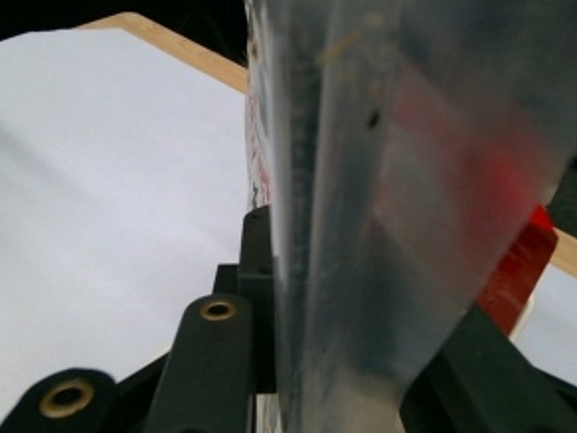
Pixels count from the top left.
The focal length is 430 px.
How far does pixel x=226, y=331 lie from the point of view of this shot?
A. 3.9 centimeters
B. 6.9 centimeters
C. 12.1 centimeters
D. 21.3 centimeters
B
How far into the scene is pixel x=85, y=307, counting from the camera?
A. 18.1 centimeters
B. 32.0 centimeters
B
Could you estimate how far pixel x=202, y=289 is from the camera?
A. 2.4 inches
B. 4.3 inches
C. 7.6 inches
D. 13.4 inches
D
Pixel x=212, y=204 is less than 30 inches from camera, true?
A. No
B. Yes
B
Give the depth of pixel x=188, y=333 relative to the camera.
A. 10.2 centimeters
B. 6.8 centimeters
B
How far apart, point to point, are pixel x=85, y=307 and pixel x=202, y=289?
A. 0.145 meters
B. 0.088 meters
B
